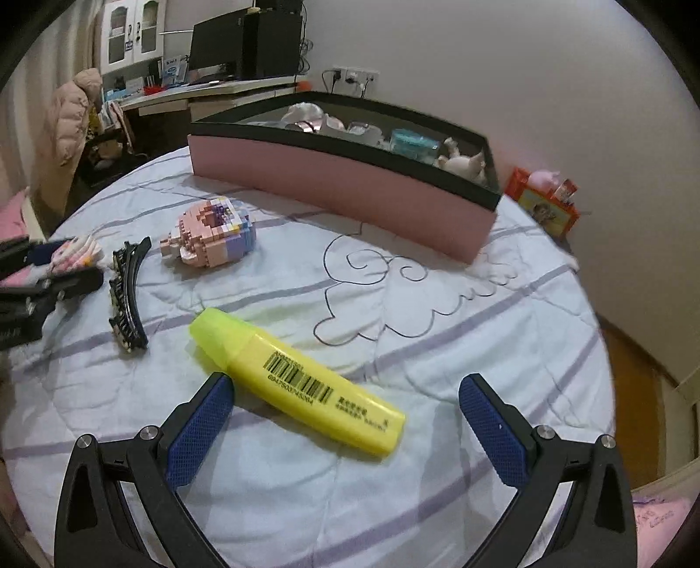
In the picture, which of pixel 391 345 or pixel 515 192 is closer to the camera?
pixel 391 345

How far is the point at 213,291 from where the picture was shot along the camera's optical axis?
0.139 m

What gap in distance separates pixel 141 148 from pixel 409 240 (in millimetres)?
1998

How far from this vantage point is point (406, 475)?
90 mm

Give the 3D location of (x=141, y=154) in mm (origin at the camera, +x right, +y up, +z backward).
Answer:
(-1307, 937, -1183)

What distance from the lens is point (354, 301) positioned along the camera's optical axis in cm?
14.5

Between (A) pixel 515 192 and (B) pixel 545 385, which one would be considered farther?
(A) pixel 515 192

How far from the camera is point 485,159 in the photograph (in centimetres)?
23.3

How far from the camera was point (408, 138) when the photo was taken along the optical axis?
0.253 m

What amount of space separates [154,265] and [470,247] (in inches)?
8.45

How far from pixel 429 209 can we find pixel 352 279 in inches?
2.85

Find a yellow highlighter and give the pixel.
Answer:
[298,382]

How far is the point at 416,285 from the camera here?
0.157 metres

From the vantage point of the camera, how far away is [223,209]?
15.5cm

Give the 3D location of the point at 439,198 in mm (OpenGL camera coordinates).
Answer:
(62, 66, -158)

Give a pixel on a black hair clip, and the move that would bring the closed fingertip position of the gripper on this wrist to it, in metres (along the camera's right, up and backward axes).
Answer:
[127, 297], offset (-0.123, 0.038, 0.014)

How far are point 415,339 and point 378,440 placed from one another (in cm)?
5.9

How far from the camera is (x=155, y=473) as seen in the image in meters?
0.046

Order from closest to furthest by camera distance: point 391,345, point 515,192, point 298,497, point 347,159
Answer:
point 298,497 < point 391,345 < point 347,159 < point 515,192
